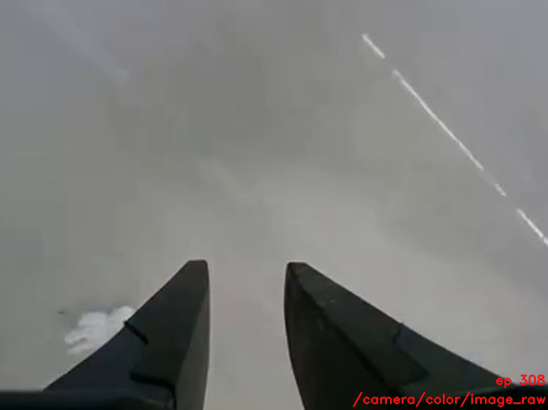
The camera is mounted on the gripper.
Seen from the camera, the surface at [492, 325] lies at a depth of 245 mm.
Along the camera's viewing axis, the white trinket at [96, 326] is 225 mm out.
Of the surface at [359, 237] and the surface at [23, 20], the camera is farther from the surface at [359, 237].
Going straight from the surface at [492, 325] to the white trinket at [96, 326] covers 186 mm.
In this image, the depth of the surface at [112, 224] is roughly 214 mm.
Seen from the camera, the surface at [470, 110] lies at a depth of 215 mm.
